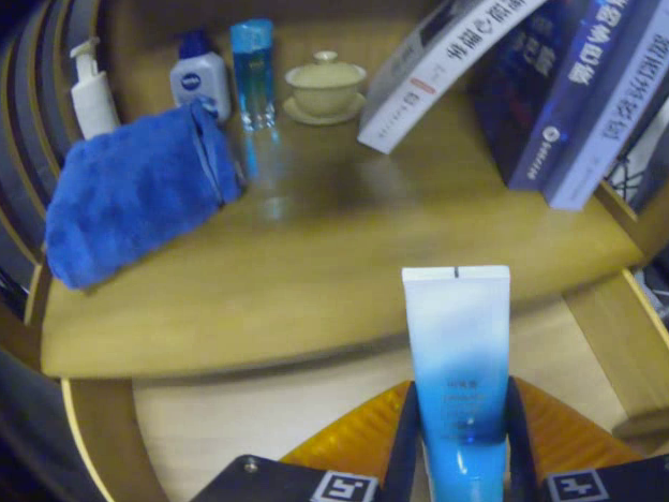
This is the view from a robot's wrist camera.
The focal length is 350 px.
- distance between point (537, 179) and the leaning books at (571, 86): 10.5 cm
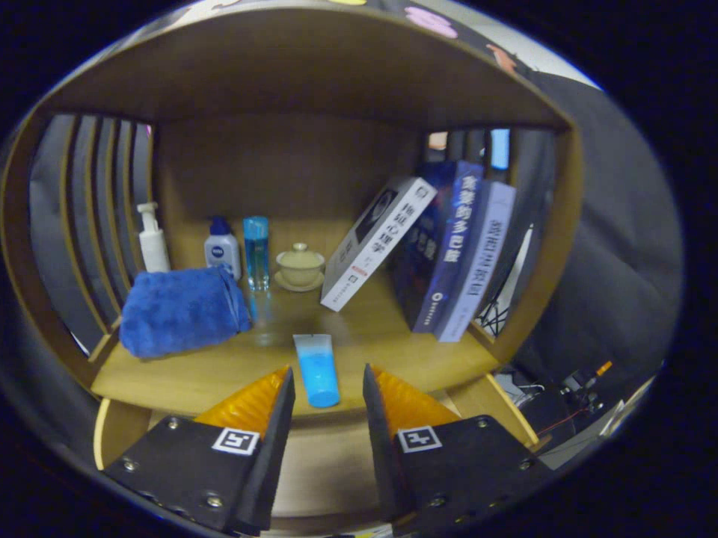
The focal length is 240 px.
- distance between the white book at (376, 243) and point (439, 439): 28.6 cm
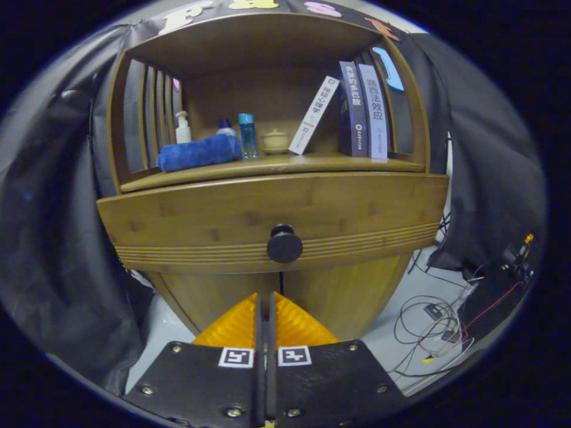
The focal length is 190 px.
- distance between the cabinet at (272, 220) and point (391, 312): 81.9 cm
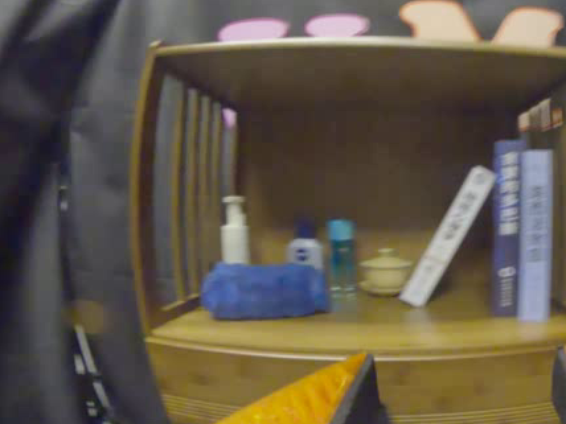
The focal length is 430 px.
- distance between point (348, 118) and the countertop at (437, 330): 51.2 cm
